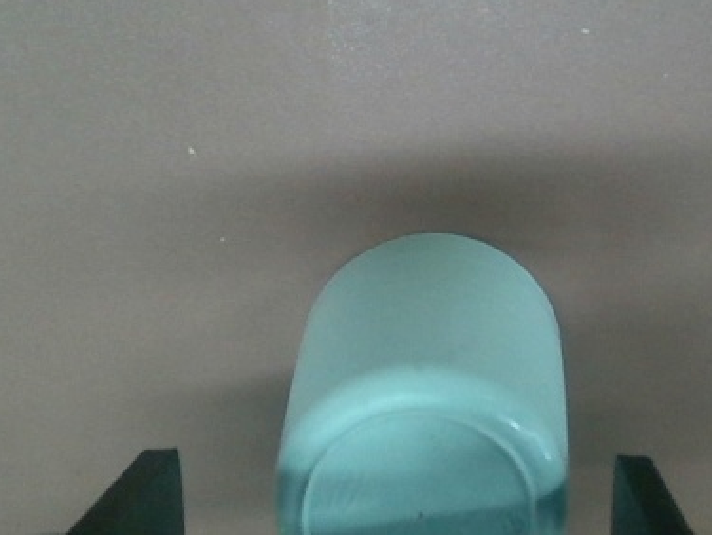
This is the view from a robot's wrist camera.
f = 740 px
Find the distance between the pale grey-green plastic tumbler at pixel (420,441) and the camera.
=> About 0.138 m.
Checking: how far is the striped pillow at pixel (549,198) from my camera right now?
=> I can't see the striped pillow here.
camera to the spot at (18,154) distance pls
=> About 0.222 m.
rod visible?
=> no
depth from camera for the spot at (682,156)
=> That's 0.192 m.
